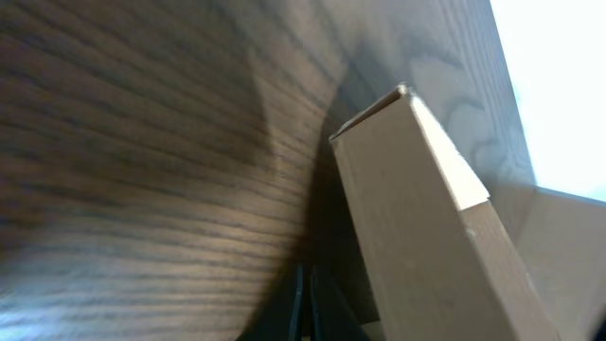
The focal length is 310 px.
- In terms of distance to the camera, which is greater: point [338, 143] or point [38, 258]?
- point [338, 143]
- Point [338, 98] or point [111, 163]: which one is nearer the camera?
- point [111, 163]
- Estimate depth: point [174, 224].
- 0.106m
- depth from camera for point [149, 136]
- 0.093m
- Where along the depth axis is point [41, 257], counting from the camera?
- 0.081m
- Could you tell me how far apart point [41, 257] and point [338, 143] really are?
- 0.107m
